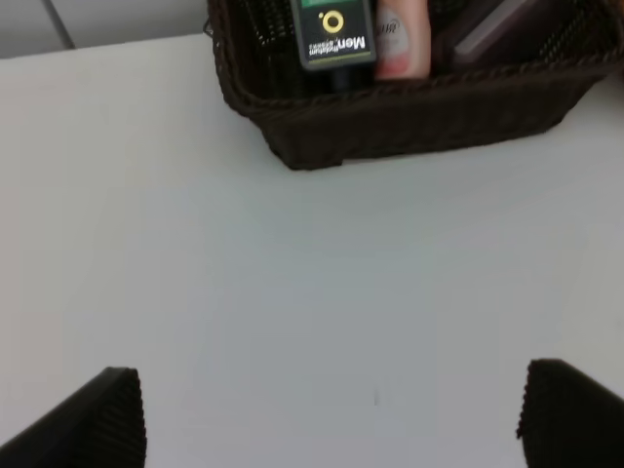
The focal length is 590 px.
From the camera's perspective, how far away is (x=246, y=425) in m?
0.396

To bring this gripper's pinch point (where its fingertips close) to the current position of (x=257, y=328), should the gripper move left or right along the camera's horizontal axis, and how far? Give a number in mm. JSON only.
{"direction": "left", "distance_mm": 46}

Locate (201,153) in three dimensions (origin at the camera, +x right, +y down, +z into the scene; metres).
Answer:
(-0.099, -0.072, 0.505)

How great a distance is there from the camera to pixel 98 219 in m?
0.478

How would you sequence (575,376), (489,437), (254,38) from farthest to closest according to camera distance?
(254,38), (489,437), (575,376)

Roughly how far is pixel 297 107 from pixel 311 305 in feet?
0.466

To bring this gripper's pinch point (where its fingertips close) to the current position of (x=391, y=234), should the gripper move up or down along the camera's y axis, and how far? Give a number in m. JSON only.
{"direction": "up", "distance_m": 0.033}

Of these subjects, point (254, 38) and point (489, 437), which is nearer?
point (489, 437)

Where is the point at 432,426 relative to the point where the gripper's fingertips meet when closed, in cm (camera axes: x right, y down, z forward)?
(7.2, 9.3, 26.5)

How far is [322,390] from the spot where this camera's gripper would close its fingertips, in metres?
0.290

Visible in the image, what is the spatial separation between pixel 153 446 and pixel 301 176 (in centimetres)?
23.1

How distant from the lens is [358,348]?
41.6 centimetres

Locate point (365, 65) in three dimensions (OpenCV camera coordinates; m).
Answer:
(0.038, -0.137, 0.473)

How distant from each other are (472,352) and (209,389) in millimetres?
183

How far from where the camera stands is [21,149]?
51.6 cm

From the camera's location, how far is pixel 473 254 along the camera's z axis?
445mm

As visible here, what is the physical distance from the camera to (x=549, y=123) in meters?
0.472

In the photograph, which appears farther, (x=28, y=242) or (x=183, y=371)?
(x=28, y=242)

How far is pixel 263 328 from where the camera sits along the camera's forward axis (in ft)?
1.402

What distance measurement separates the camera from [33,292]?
450 millimetres

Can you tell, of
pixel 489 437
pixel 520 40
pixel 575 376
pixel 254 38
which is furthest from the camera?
pixel 254 38

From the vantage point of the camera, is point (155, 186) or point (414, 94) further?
point (155, 186)

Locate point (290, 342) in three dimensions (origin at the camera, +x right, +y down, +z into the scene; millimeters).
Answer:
(-19, 75, 421)

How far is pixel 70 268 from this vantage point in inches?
18.04

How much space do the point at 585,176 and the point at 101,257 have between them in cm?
38.5

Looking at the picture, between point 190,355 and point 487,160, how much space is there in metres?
0.280

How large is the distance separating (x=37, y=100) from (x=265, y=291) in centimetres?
28.9
